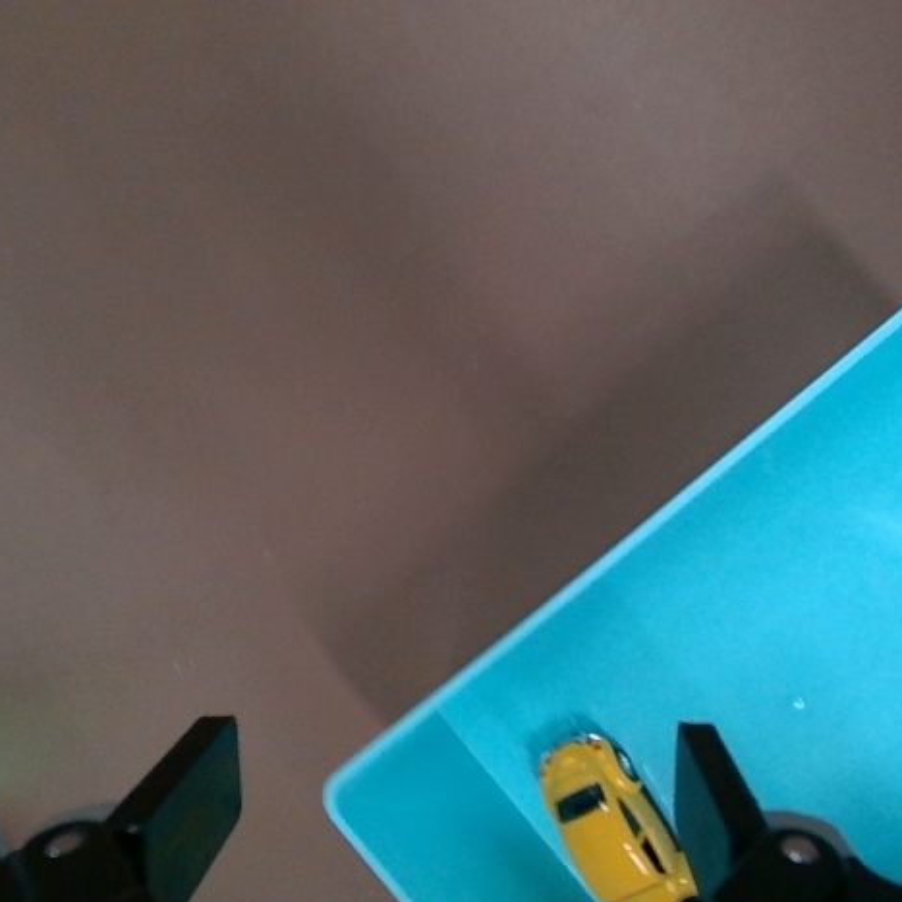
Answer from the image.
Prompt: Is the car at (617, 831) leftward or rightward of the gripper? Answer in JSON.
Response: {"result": "right"}

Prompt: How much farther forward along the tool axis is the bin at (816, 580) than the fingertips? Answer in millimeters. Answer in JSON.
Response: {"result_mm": 171}

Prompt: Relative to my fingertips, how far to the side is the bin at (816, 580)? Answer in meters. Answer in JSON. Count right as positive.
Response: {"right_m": 0.149}

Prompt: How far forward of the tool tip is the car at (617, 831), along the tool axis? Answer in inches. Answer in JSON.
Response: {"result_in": 6.5}

